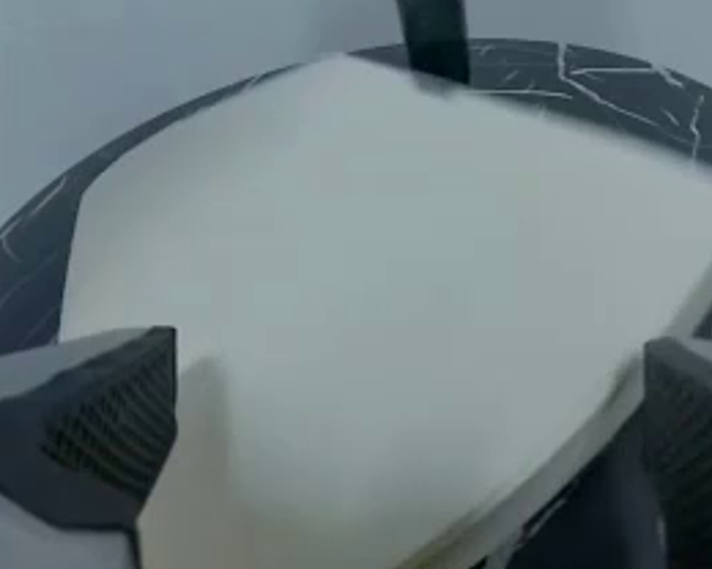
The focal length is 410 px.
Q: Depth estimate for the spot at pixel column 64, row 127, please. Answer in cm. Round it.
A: The depth is 90 cm.
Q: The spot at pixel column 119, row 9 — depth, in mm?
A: Roughly 896 mm from the viewpoint.
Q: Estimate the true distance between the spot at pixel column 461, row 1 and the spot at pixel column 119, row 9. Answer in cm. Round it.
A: They're about 106 cm apart.
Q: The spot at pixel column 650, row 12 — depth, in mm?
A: Roughly 518 mm.
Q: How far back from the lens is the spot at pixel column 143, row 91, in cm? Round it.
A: The spot at pixel column 143, row 91 sits about 105 cm away.
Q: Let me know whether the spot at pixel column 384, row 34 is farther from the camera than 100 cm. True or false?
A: False.
